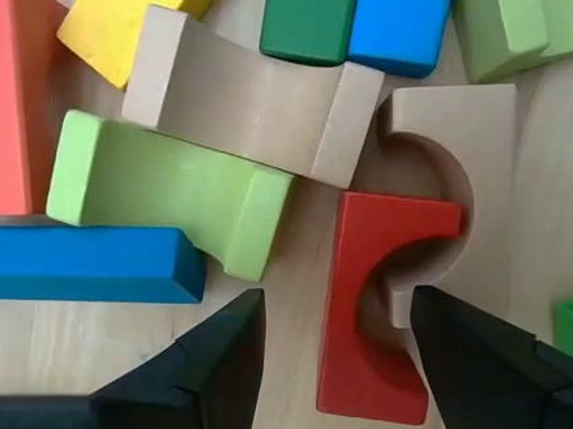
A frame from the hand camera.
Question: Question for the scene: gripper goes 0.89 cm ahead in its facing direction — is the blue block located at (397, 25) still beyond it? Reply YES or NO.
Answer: YES

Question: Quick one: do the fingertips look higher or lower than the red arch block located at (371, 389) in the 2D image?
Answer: higher

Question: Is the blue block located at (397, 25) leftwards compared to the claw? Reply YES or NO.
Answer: NO

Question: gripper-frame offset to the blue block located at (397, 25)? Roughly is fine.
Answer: right 1 cm / up 7 cm / forward 2 cm

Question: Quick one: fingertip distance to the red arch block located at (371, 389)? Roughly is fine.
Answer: 2 cm

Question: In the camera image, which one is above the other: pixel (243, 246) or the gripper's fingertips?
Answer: pixel (243, 246)

